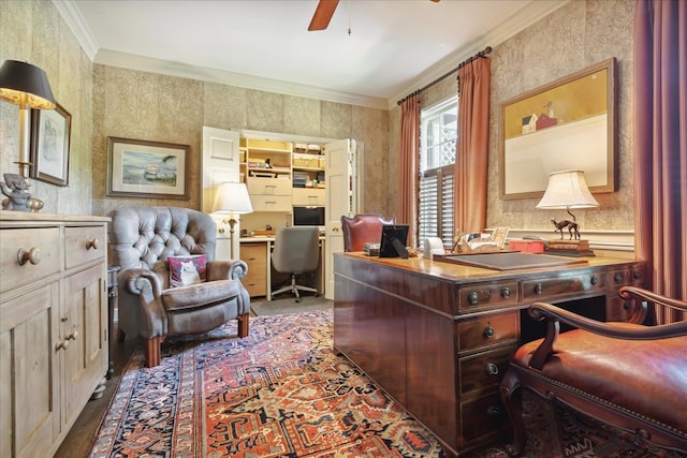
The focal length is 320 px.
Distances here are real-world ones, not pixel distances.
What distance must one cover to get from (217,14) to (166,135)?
5.02 feet

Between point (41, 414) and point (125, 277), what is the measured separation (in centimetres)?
126

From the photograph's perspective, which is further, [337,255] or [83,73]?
[83,73]

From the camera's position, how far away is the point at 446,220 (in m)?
3.61

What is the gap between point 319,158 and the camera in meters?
5.34

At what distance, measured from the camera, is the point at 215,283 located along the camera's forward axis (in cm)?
249

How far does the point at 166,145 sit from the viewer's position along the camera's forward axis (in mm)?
3611

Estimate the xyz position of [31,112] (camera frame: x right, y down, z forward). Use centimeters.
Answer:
(-207, -78, 212)

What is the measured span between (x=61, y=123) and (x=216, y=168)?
141 cm

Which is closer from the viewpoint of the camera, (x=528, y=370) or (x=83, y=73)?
(x=528, y=370)

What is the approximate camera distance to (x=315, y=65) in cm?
366

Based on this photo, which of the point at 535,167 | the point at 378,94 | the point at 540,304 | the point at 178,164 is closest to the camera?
the point at 540,304

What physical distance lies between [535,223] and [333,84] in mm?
2956

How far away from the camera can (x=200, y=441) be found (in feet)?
4.63

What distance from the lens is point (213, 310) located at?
2.43m

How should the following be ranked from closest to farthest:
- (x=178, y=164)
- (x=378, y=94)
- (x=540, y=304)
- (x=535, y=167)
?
(x=540, y=304) → (x=535, y=167) → (x=178, y=164) → (x=378, y=94)

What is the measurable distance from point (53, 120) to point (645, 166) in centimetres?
397

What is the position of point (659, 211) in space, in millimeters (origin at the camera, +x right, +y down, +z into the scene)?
(1737, -94, 1752)

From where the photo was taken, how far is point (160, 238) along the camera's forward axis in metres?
2.87

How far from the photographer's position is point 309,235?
4023 millimetres

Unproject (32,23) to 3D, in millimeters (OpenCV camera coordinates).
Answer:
(-2047, -1357, 2100)

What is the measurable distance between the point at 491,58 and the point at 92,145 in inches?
160

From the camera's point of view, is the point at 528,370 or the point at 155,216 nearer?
the point at 528,370
